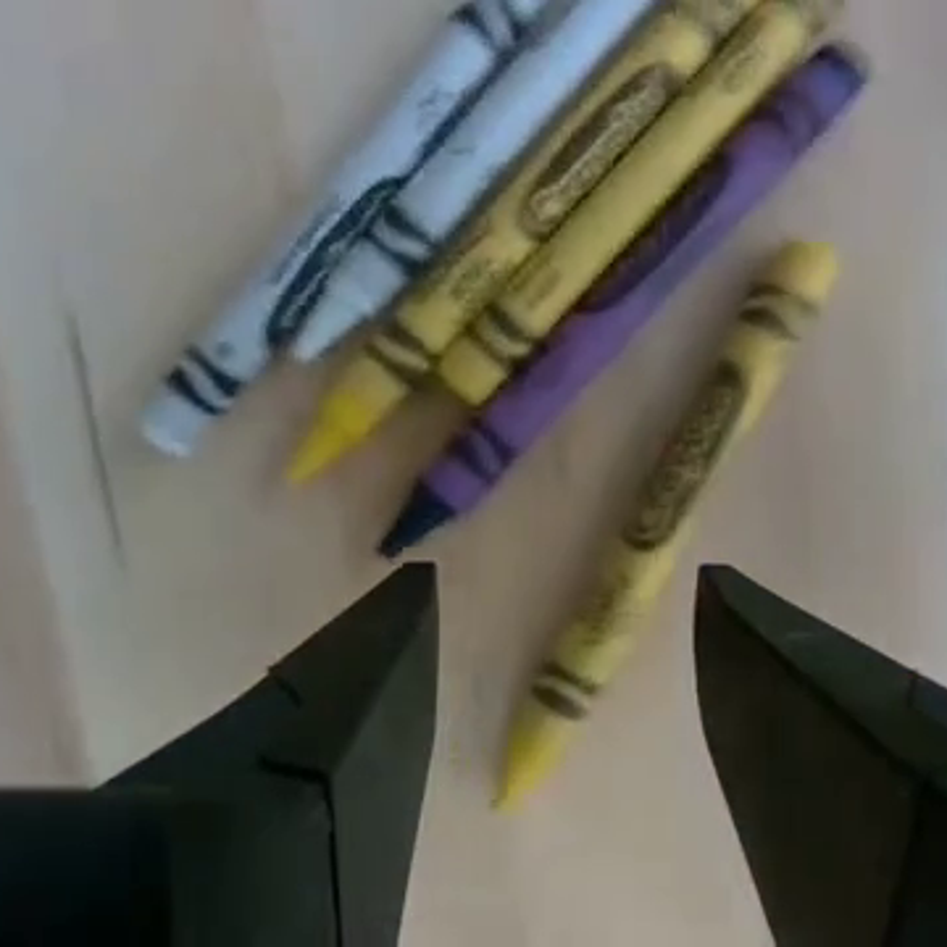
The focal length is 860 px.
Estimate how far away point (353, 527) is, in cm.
12.2
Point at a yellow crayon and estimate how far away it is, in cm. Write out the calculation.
Pixel: (790, 290)
Edge pixels: (503, 808), (816, 245)
Size in the image = √((816 − 503)² + (808 − 245)²) = 644 px
Actual size ≈ 9.2 cm
Depth = focal length × actual size / size in the image = 860 × 9.2 / 644 = 12.3 cm
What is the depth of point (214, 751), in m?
0.061
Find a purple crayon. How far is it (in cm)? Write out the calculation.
Pixel: (727, 188)
Edge pixels: (385, 556), (854, 51)
Size in the image = √((854 − 385)² + (556 − 51)²) = 689 px
Actual size ≈ 9.4 cm
Depth = focal length × actual size / size in the image = 860 × 9.4 / 689 = 11.7 cm
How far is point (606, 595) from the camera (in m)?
0.121
